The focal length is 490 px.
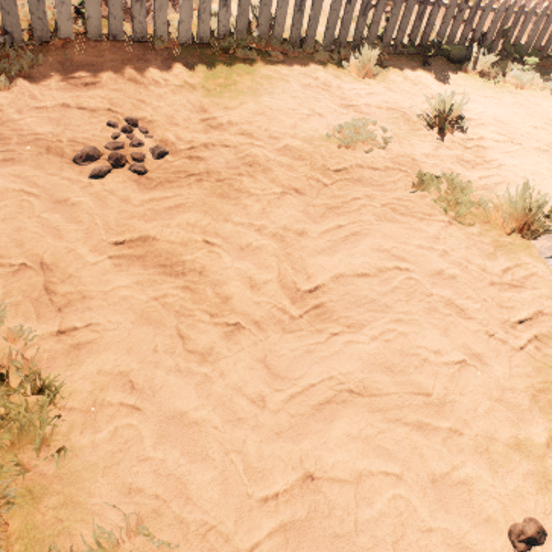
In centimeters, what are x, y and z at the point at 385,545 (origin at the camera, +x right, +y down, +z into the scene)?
(52, 125, 237)

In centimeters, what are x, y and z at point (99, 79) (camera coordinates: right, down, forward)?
(-177, -200, 489)

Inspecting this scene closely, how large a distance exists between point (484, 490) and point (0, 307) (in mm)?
2771

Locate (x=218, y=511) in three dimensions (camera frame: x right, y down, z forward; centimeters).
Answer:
(-25, 107, 235)

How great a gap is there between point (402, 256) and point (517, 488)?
1655 millimetres

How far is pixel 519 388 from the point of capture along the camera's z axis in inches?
112

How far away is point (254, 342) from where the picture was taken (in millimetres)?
3097

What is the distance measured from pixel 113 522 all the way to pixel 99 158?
2918mm

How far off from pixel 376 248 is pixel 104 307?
1918 mm

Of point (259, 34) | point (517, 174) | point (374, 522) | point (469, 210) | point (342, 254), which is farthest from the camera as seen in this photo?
point (259, 34)

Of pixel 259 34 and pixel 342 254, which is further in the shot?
pixel 259 34

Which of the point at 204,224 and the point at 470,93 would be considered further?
the point at 470,93

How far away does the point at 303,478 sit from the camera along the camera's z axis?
252 cm

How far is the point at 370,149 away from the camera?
4.60 m

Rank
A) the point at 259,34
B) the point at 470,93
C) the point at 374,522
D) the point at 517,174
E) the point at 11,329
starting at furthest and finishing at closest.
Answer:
1. the point at 470,93
2. the point at 259,34
3. the point at 517,174
4. the point at 11,329
5. the point at 374,522

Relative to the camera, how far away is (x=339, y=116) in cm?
506

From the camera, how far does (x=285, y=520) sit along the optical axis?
2369mm

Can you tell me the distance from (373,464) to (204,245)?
190 cm

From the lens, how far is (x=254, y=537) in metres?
2.30

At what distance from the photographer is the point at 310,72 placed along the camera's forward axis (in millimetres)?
5782

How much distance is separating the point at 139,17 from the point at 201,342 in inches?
163

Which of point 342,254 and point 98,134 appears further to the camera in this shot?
point 98,134

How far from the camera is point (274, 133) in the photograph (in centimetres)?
476
